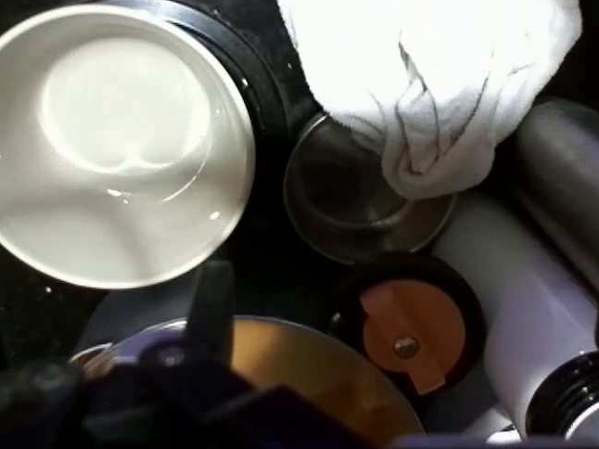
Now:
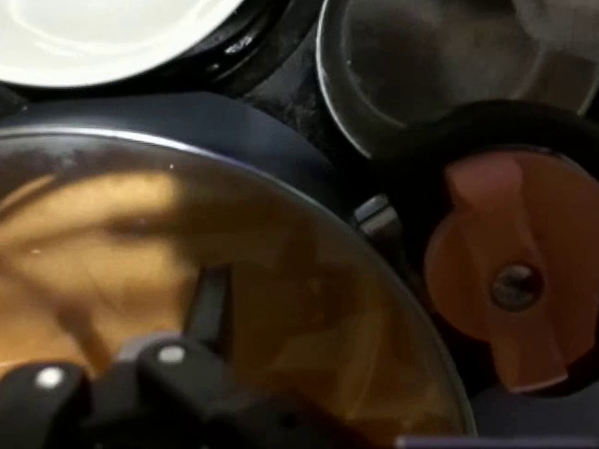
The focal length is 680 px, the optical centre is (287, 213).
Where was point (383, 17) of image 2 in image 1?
[321, 170]
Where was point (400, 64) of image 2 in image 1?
[339, 193]
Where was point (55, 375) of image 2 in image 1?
on the gripper
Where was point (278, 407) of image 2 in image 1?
on the gripper
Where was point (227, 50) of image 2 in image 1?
hidden
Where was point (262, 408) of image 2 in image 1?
on the gripper
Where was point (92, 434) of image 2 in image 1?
on the gripper
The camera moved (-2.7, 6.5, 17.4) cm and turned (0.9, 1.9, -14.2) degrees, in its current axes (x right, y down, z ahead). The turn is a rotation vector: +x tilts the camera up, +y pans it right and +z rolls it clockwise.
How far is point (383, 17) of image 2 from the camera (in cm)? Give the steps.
Match in image 1: (321, 170)
Lens distortion: small
With the camera's turn undone = (321, 170) rotated by (-0.9, -1.9, 14.2) degrees = (307, 188)
Parallax in y = 188 - 17 = 171 px
Pixels from centre = 188 - 213 = -25 px
Depth = (focal length × move down - pixels from centre × move ahead) / parallax = (680 × 6.5 - (-25) × 17.4) / 171 = (4420 - (-435)) / 171 = 4855 / 171 = 28.4 cm
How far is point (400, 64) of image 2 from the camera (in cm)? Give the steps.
Match in image 1: (339, 193)
Lens distortion: small
With the camera's turn undone = (339, 193) rotated by (-0.9, -1.9, 14.2) degrees = (319, 214)
Parallax in y = 214 - 64 = 150 px
Pixels from centre = 214 - 213 = 1 px
Depth = (focal length × move down - pixels from centre × move ahead) / parallax = (680 × 6.5 - 1 × 17.4) / 150 = (4420 - 17.4) / 150 = 4402.6 / 150 = 29.4 cm
